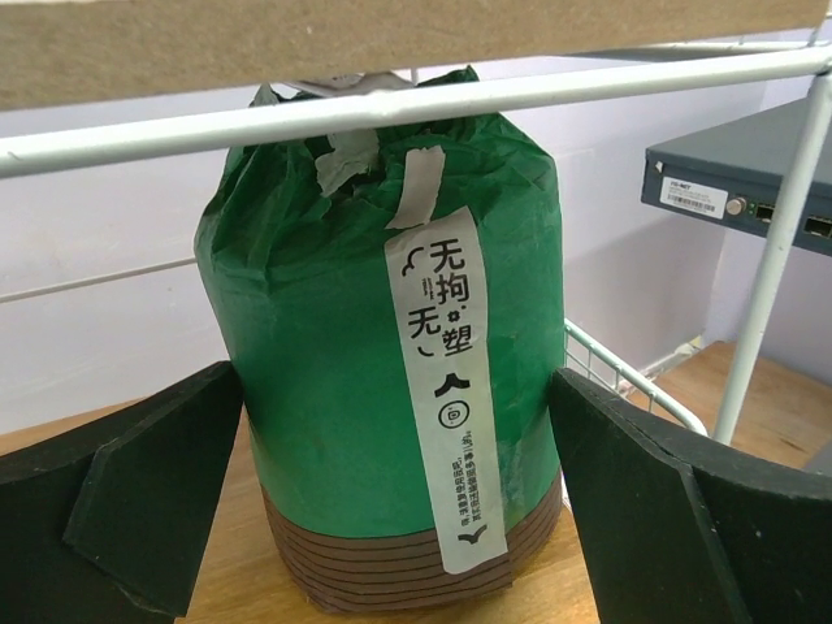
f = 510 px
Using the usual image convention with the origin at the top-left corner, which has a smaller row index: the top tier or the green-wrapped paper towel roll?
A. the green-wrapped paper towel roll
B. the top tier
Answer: B
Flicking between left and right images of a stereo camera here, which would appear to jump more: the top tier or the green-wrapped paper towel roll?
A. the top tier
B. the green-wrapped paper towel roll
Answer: A
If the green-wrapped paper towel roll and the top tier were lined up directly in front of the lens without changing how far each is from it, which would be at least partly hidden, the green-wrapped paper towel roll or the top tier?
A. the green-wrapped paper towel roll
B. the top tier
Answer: A
